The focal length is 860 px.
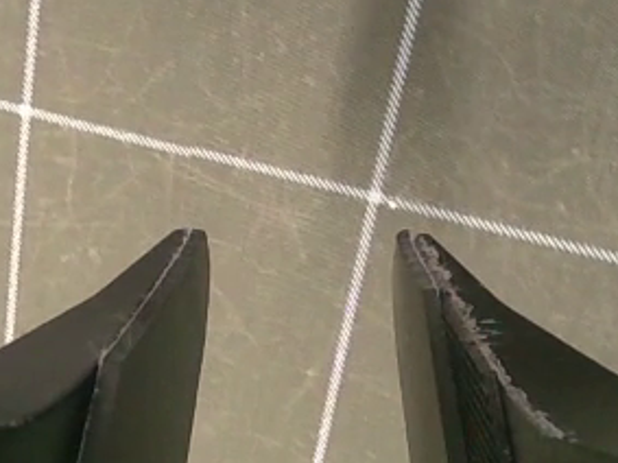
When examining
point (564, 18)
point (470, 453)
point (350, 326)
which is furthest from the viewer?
point (350, 326)

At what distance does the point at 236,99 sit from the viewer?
9.34 inches

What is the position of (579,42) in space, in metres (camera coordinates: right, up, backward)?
(0.067, 0.047, -0.208)

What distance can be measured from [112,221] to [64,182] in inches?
0.75

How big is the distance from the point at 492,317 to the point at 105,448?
47mm

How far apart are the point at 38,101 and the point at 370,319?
11.8 centimetres

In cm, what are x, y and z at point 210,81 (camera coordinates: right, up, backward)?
(-2.8, 4.2, -23.8)

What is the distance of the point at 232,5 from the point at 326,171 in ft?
0.17

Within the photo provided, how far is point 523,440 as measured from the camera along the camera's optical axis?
0.215 feet

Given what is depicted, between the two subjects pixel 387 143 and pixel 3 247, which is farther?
pixel 3 247

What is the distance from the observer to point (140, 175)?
0.25m

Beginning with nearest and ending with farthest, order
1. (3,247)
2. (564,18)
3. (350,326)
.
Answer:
1. (564,18)
2. (350,326)
3. (3,247)

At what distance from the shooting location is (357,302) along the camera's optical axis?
0.25 meters

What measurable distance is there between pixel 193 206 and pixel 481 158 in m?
0.09

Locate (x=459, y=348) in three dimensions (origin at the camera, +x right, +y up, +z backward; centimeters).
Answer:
(1.6, -1.2, -9.4)

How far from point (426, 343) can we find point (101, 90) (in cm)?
16.1

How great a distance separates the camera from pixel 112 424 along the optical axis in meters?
0.08

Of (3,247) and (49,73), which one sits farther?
(3,247)

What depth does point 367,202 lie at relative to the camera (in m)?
0.24

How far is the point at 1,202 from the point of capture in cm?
27.0

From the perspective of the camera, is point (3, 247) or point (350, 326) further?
point (3, 247)

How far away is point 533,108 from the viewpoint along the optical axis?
21.7 centimetres

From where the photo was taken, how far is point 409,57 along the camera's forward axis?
22.1cm
